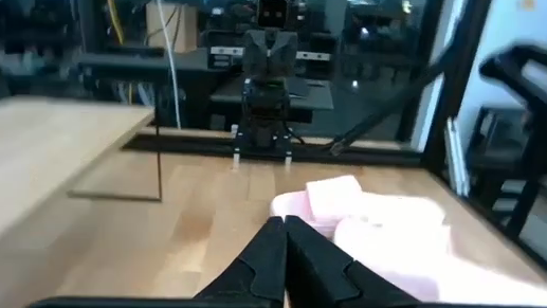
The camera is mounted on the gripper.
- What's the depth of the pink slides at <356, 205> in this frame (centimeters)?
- 47.4 centimeters
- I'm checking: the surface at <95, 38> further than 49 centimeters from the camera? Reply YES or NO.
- YES
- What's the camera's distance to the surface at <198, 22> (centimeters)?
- 134.5 centimeters
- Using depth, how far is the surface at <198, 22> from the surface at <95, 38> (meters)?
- 0.403 meters
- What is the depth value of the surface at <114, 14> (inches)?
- 46.8 inches
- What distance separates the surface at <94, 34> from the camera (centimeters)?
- 109.2 centimeters
